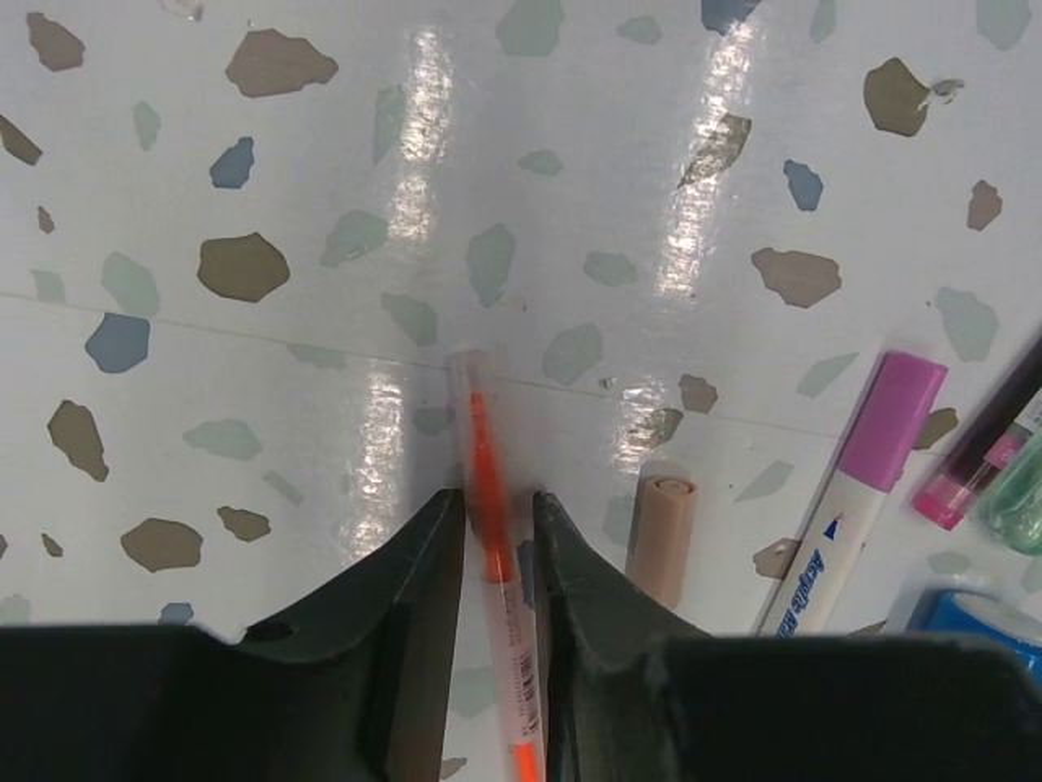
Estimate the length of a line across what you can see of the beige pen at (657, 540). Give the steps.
Real span: about 1.2 cm
Opposite edges: (637, 537), (688, 545)
Span in the image = sqrt((688 - 637)^2 + (545 - 537)^2) = 52 px
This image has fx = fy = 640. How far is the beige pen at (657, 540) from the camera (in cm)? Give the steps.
Distance = focal length * real span / span in the image = 640 * 1.2 / 52 = 14.8 cm
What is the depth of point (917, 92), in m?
0.13
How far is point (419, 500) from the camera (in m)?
0.15
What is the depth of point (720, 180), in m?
0.13
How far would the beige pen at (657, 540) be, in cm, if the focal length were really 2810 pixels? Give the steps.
Distance = focal length * real span / span in the image = 2810 * 1.2 / 52 = 64.8 cm
